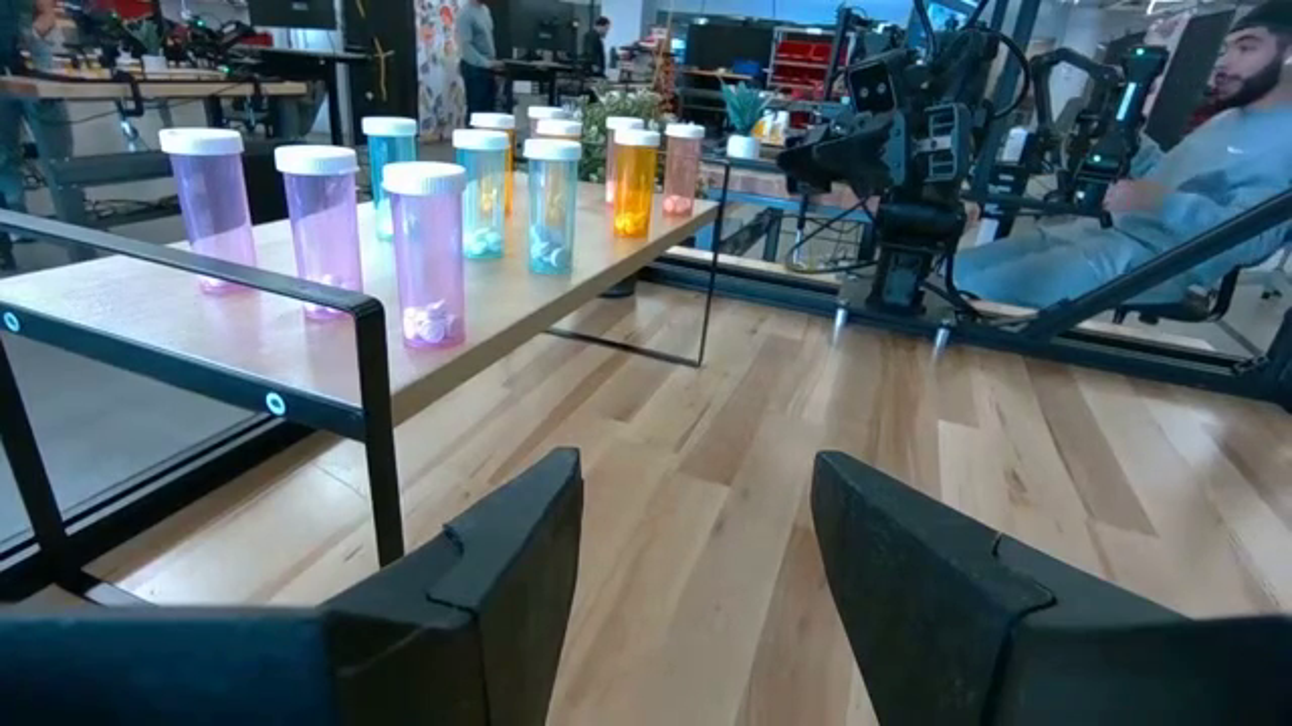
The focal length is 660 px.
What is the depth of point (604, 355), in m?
0.60
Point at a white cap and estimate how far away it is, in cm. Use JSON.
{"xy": [190, 142], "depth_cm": 24.0}
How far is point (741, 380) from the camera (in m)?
0.58
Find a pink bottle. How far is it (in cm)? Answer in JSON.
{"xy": [424, 184], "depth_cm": 20.8}
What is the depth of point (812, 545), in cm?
38.4
